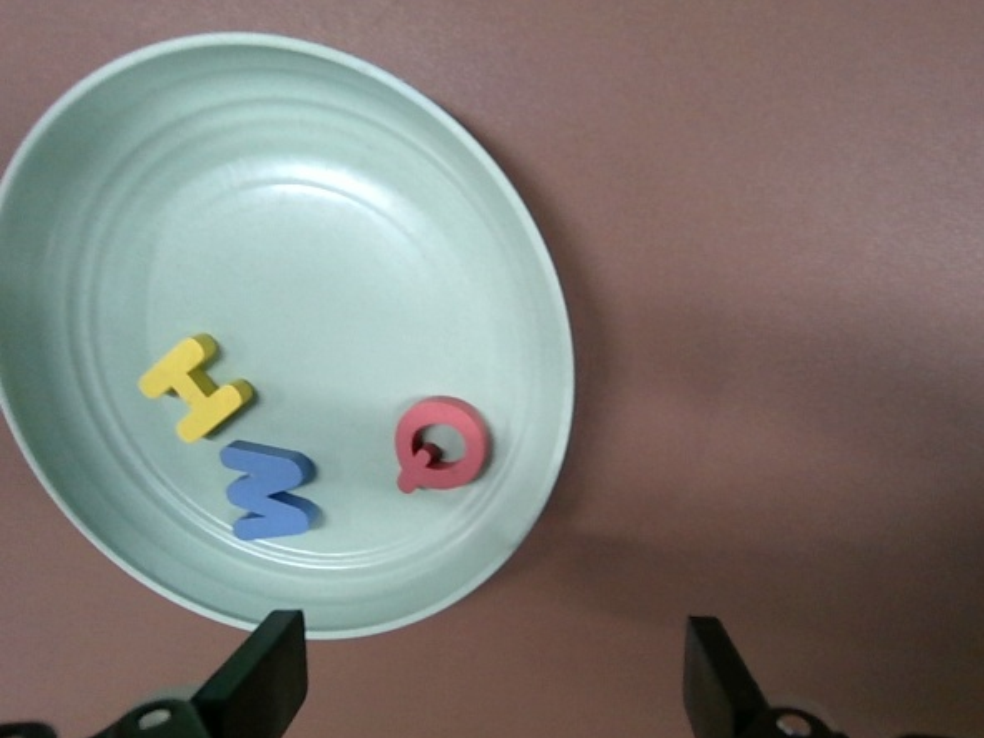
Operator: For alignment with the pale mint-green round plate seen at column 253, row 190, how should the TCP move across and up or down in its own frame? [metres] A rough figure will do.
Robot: 0.09 metres to the left, 0.13 metres up
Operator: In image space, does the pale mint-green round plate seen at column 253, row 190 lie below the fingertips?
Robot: no
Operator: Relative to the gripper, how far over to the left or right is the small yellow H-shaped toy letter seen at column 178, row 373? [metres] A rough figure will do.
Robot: 0.12 metres to the left
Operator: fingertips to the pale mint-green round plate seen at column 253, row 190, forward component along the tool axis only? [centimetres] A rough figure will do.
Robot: ~6 centimetres
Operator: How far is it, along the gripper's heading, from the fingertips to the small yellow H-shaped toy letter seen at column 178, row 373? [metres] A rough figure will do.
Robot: ~0.07 metres
